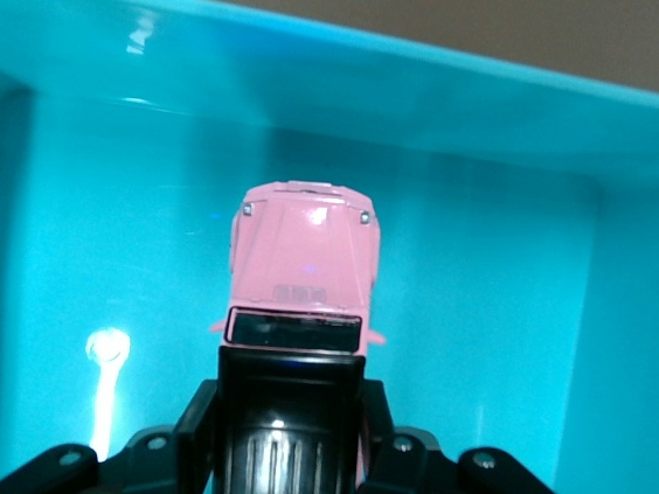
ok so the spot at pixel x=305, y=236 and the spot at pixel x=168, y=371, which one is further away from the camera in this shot the spot at pixel x=168, y=371
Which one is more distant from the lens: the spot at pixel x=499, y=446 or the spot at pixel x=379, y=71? the spot at pixel x=499, y=446
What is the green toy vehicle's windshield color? The toy vehicle is pink; its windshield is black.
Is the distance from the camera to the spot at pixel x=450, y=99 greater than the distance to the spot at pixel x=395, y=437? yes
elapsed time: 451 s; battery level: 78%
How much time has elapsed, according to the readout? The elapsed time is 451 s.
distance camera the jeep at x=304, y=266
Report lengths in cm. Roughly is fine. 15 centimeters
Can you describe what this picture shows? A wrist camera looks down past a black gripper at a small pink toy vehicle in a shiny blue plastic container.
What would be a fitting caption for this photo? A pink toy car sits at a black gripper inside a blue bin.
